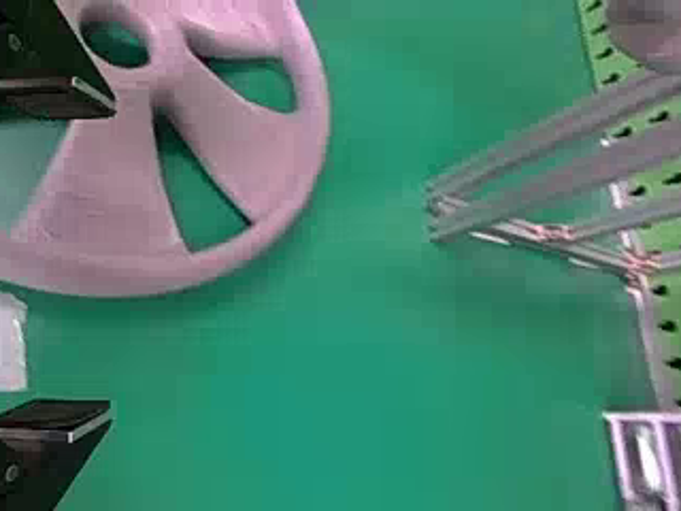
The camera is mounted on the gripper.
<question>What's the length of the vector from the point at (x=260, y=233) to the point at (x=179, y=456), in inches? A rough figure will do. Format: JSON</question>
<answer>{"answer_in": 6}</answer>
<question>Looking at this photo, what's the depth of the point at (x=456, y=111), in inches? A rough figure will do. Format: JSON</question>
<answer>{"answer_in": 21}</answer>
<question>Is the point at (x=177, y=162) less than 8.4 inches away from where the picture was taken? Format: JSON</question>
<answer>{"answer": false}</answer>
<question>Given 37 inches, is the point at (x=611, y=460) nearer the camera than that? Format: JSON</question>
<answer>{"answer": true}</answer>
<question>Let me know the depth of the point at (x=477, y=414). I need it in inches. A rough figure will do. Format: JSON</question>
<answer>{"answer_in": 17}</answer>
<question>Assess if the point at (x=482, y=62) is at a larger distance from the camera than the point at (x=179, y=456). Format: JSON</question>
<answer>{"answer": true}</answer>
